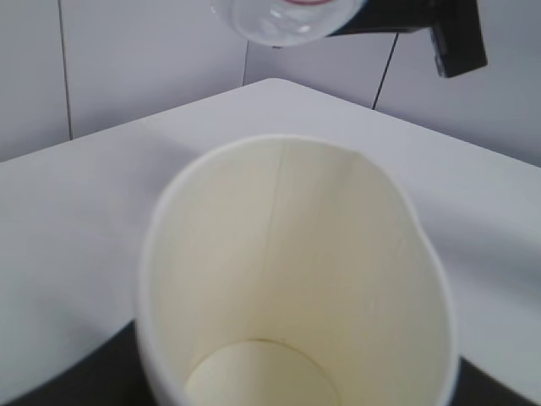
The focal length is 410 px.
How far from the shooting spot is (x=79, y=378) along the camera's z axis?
0.071 m

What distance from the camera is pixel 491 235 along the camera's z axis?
1.270 ft

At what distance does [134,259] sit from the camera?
0.275m

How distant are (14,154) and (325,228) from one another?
343mm

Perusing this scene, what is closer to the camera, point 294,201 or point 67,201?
point 294,201

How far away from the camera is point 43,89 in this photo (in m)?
0.371

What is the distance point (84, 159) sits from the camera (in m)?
0.370

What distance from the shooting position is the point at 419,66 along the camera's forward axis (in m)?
0.595

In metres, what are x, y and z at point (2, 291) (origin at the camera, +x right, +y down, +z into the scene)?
(-0.151, 0.057, 0.235)

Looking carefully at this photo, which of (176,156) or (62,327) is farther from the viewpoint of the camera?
(176,156)

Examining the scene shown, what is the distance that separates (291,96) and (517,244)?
0.365m

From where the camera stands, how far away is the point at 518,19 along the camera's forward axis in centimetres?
51.9

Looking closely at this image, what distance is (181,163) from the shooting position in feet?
1.287

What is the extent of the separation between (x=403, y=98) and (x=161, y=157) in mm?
392

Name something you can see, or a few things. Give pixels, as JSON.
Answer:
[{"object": "cup", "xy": [287, 280]}]

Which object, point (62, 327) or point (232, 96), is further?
point (232, 96)

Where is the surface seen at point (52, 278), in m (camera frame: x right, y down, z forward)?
(-0.130, 0.053, 0.250)

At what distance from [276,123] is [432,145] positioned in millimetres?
215
